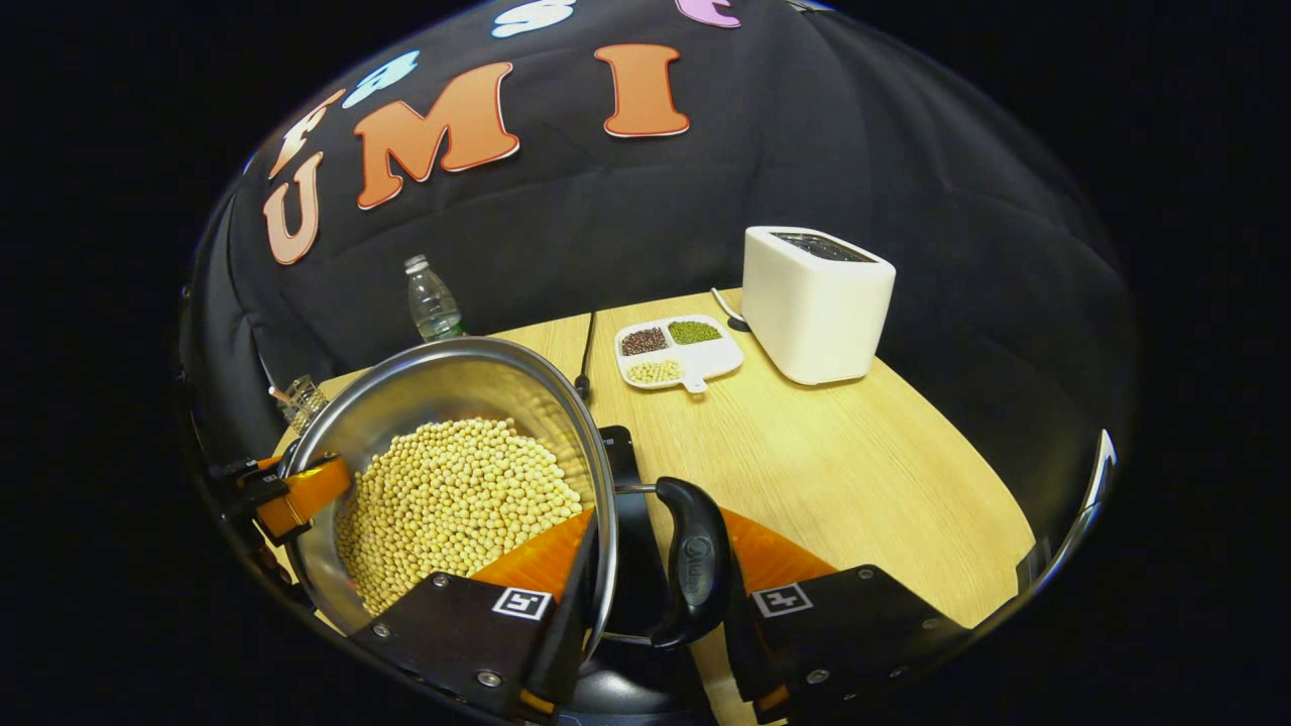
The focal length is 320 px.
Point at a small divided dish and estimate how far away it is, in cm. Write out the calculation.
Location: (706, 359)
Edge pixels: (618, 365), (739, 346)
Size in the image = sqrt((739 - 618)**2 + (365 - 346)**2) = 122 px
Actual size ~ 14.9 cm
Depth = focal length * actual size / size in the image = 320 * 14.9 / 122 = 39.1 cm
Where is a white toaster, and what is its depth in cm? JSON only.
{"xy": [818, 283], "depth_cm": 24.4}
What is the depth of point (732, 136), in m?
0.431
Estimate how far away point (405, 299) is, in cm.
51.9
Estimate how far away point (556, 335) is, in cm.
52.6
